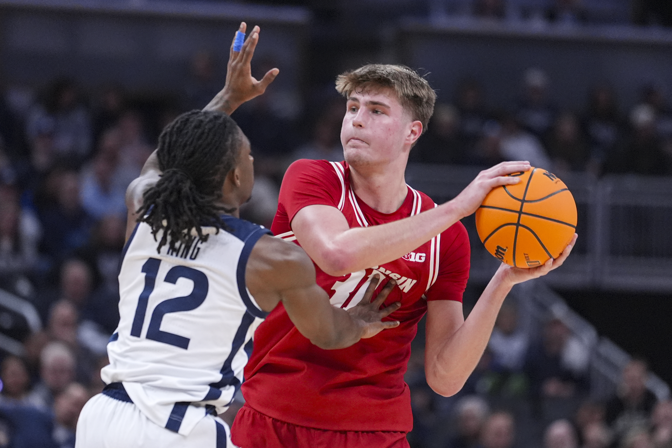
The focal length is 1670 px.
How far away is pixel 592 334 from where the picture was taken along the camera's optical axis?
22781 millimetres

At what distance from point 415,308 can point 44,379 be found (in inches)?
321

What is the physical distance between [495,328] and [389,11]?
45.0ft

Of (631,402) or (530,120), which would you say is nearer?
(631,402)

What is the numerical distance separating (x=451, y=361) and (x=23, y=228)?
38.4 ft

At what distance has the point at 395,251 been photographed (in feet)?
23.1

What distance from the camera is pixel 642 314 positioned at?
2514cm

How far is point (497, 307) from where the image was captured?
8086 mm

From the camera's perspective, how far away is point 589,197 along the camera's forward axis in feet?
76.7

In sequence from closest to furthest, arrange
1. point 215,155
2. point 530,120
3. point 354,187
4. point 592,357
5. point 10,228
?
point 215,155 < point 354,187 < point 10,228 < point 592,357 < point 530,120

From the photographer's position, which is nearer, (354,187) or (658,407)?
(354,187)

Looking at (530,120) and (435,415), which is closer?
(435,415)

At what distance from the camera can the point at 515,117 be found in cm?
2662

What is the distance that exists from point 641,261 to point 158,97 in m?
7.91

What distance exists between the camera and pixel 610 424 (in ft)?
66.3

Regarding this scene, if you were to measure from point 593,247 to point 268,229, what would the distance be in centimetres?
1721

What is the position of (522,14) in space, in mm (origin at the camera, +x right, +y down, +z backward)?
(3356, -3782, -30109)

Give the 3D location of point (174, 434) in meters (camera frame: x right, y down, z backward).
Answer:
(-0.61, 0.80, -6.31)

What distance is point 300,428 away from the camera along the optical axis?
775cm

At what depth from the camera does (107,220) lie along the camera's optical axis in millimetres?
18687

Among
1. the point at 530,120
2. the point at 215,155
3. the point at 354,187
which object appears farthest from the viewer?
the point at 530,120

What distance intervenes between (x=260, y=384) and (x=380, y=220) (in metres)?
0.98

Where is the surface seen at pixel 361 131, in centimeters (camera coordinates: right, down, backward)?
(12, -44, -795)
